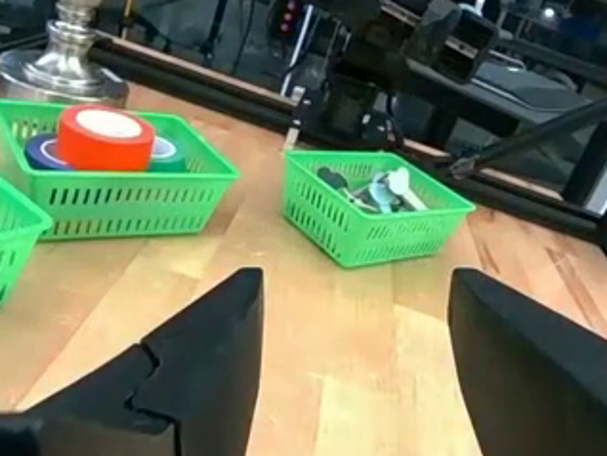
Prompt: To tow the red tape roll further from the centre of the photo, which side of it should the rope be tied to, right or left?
Response: left

Prompt: If I poke the red tape roll on its right side, will it slide toward the centre of the photo?
Response: no

